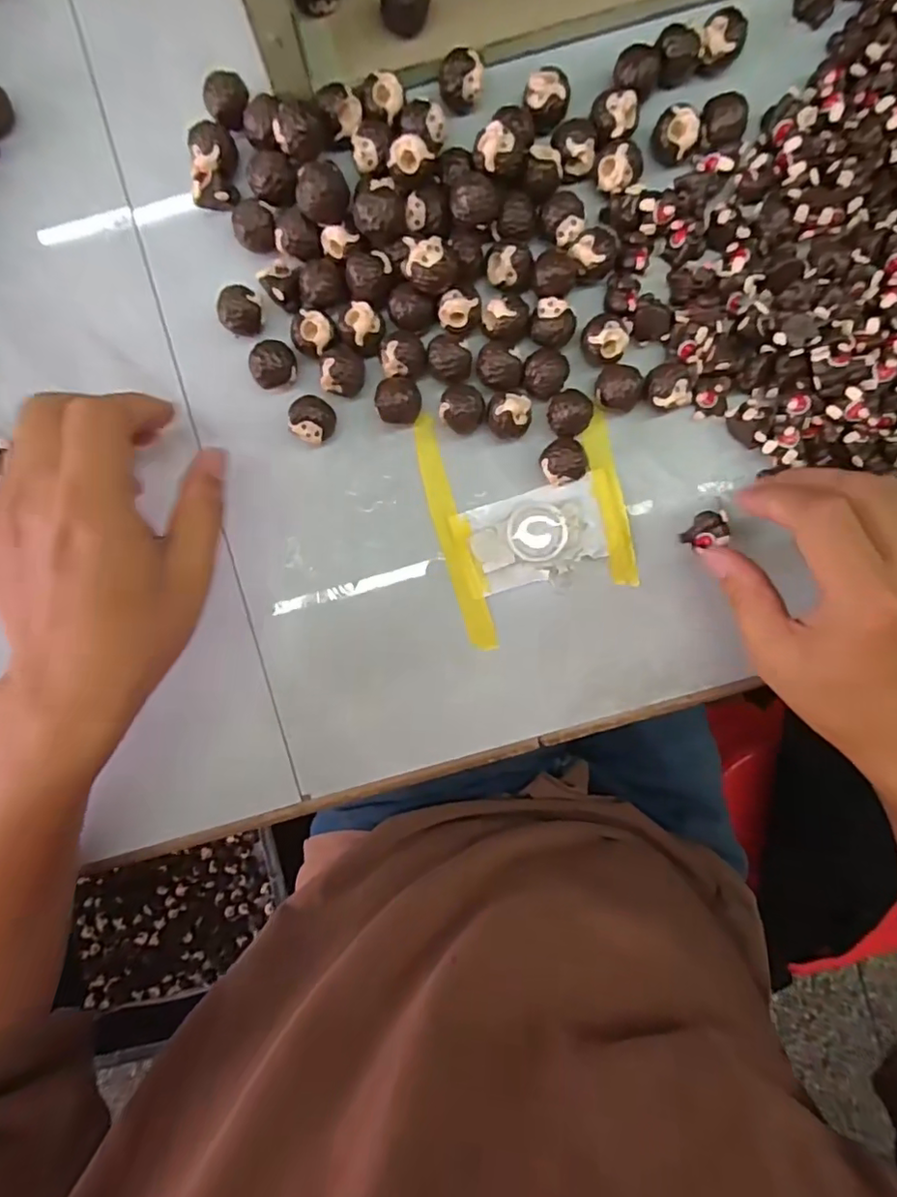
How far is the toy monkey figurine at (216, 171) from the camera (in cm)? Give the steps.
Edge pixels: (209, 120), (218, 211)
Actual span ≈ 5.0 cm
Apparent span = √((218 − 209)² + (211 − 120)²) = 91 px
Focal length ≈ 580 px
Distance = focal length × actual span ÷ apparent span = 580 × 5.0 ÷ 91 = 31.9 cm
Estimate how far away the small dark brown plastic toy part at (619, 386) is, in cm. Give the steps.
Edge pixels: (618, 363), (618, 415)
Actual span ≈ 2.8 cm
Apparent span = 415 − 363 = 52 px
Distance = focal length × actual span ÷ apparent span = 580 × 2.8 ÷ 52 = 31.2 cm
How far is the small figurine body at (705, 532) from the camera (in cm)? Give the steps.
Edge pixels: (679, 535), (730, 535)
Actual span ≈ 2.8 cm
Apparent span = 730 − 679 = 51 px
Distance = focal length × actual span ÷ apparent span = 580 × 2.8 ÷ 51 = 31.8 cm
